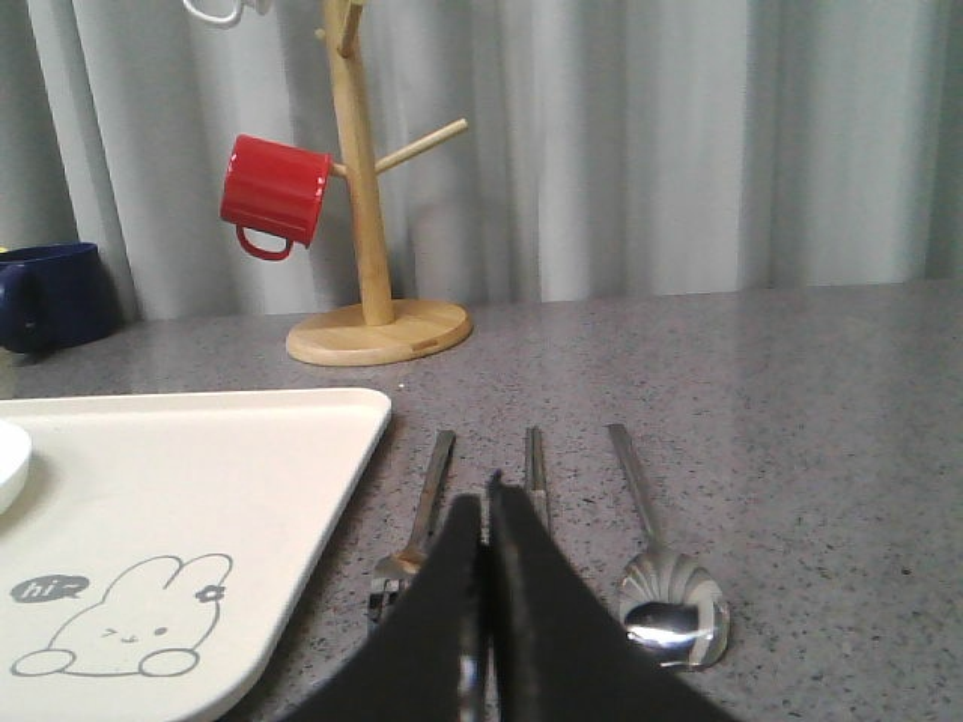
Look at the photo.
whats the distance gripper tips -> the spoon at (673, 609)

about 16.0 cm

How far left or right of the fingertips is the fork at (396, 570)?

3.4 cm to the left

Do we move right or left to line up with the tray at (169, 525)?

left

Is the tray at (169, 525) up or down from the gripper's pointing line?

down

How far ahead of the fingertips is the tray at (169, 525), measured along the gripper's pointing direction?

about 19.5 cm

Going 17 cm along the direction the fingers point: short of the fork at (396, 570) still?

no

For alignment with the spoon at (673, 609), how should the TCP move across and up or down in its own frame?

6.2 cm to the right, 10.2 cm down

